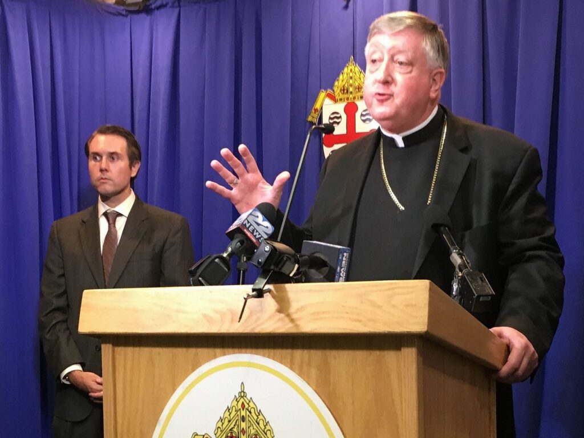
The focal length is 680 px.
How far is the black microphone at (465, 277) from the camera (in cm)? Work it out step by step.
Opposite edges: (427, 212), (488, 311)
Actual size across the line of sight: about 24.0 cm
Size in the image = sqrt((488 - 427)^2 + (311 - 212)^2) = 116 px
Distance = focal length * actual size / size in the image = 680 * 24.0 / 116 = 140.7 cm
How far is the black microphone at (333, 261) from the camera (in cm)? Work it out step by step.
Opposite edges: (300, 254), (350, 254)
Actual size across the line of sight: about 10.0 cm
Size in the image = 350 - 300 = 50 px
Distance = focal length * actual size / size in the image = 680 * 10.0 / 50 = 136.0 cm
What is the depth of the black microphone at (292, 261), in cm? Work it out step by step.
Opposite edges: (254, 253), (332, 279)
Actual size across the line of sight: about 13.7 cm
Size in the image = sqrt((332 - 254)^2 + (279 - 253)^2) = 82 px
Distance = focal length * actual size / size in the image = 680 * 13.7 / 82 = 113.6 cm
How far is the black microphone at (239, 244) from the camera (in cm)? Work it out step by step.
Opposite edges: (261, 212), (193, 285)
Actual size across the line of sight: about 18.2 cm
Size in the image = sqrt((261 - 193)^2 + (285 - 212)^2) = 100 px
Distance = focal length * actual size / size in the image = 680 * 18.2 / 100 = 123.8 cm
